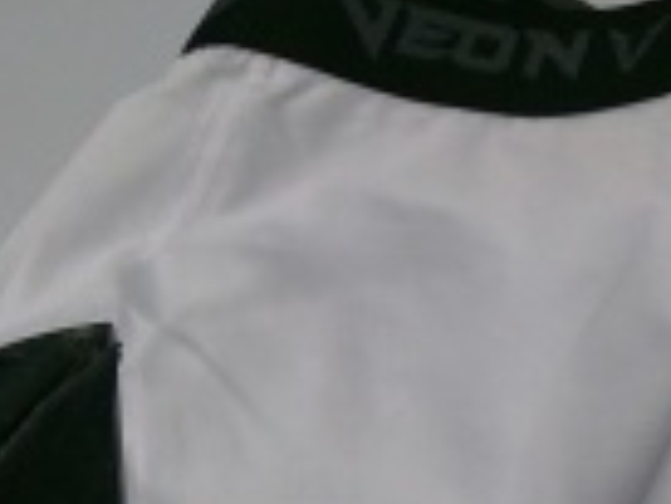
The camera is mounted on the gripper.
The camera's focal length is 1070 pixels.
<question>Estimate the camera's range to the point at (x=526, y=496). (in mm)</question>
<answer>Depth: 188 mm.</answer>
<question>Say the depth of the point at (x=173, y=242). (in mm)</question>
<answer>273 mm.</answer>
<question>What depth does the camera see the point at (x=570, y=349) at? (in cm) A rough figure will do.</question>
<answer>The point at (x=570, y=349) sits about 21 cm away.</answer>
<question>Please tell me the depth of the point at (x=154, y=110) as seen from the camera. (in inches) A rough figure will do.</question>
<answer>It's 11 in away.</answer>
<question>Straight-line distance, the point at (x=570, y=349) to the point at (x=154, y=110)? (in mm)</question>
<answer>Somewhere around 129 mm.</answer>
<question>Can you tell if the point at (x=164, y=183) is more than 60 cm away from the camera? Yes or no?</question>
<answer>No.</answer>
